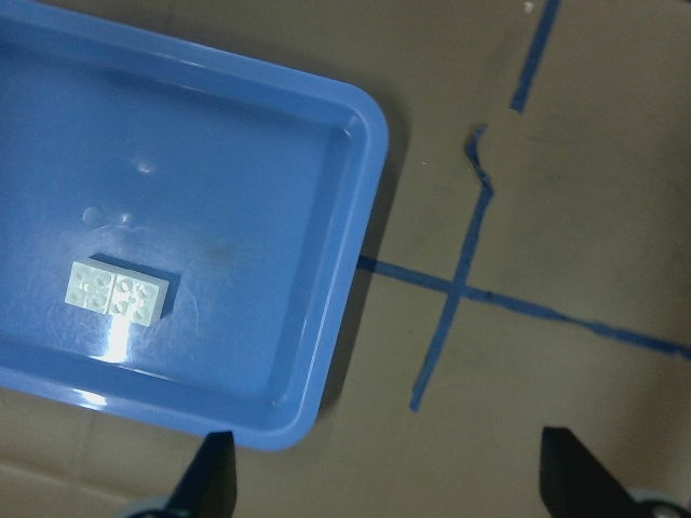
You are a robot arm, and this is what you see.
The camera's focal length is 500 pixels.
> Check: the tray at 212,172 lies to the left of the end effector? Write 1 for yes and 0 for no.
1
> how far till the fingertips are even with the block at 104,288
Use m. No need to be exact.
roughly 0.21 m
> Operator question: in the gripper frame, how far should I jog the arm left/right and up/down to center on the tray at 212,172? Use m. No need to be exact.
0.11 m to the left and 0.10 m up
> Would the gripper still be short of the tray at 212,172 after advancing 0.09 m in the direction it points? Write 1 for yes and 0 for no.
1
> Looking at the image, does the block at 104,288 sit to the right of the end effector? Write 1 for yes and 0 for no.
0
